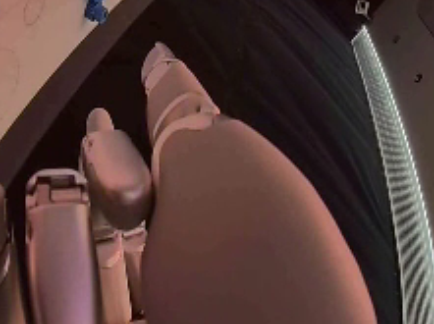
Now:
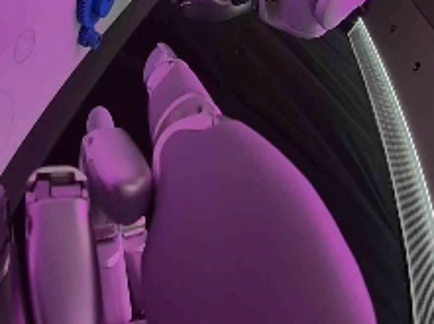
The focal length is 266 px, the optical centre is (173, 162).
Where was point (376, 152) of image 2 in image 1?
[374, 160]
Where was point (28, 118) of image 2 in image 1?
[32, 84]
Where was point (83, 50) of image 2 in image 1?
[89, 24]
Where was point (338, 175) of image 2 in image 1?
[335, 180]
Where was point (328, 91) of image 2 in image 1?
[330, 96]
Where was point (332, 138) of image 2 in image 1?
[331, 142]
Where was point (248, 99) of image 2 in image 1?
[249, 96]
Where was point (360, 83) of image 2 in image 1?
[361, 91]
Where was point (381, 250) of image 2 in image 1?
[375, 258]
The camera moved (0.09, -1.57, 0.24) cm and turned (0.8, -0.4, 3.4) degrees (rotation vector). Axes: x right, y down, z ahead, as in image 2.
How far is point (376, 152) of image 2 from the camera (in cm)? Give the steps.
Same point in image 1: (374, 160)
Lens distortion: too large to triangulate
Depth by eye ~ 153.8 cm
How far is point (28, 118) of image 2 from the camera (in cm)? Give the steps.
Same point in image 1: (32, 84)
Lens distortion: too large to triangulate
Depth by eye ~ 23.3 cm
